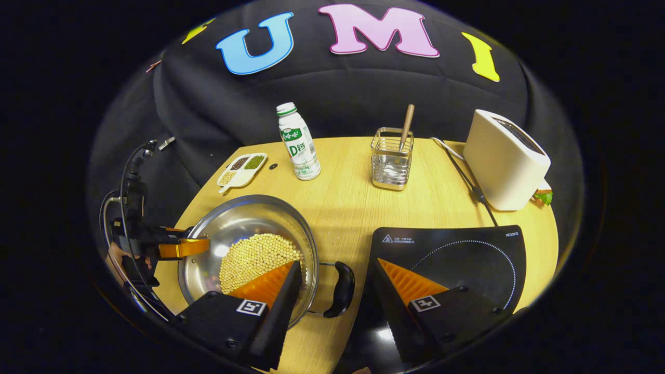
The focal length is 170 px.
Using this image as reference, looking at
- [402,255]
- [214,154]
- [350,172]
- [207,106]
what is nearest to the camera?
[402,255]

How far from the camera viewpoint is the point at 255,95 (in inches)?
20.00

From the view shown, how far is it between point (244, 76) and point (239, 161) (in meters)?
0.394

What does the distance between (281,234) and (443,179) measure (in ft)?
1.191

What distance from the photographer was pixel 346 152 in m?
0.467

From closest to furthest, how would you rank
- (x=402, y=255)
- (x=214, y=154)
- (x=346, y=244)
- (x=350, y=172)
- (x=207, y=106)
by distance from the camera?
(x=402, y=255) → (x=346, y=244) → (x=350, y=172) → (x=207, y=106) → (x=214, y=154)

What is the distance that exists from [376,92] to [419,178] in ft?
1.261

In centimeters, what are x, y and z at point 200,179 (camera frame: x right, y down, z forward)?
(-72.4, -6.7, 70.2)

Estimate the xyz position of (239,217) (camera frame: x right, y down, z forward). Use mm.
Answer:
(-166, 53, 258)

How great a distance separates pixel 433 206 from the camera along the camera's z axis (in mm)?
284

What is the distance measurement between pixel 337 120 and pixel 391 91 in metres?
0.245

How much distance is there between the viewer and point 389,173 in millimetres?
313

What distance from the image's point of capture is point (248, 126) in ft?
1.985

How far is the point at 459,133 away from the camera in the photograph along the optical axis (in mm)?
516

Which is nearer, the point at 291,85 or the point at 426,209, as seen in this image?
the point at 426,209

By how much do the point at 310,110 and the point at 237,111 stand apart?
31.7 centimetres

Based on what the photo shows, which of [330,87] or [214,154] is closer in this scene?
[330,87]

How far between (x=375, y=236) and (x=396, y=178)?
0.156 metres

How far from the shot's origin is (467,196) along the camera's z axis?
27.9 cm

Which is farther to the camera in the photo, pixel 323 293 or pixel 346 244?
pixel 346 244

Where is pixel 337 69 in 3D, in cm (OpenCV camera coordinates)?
(1.4, -46.7, 42.9)

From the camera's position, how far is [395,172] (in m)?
0.307

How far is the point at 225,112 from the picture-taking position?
526 millimetres
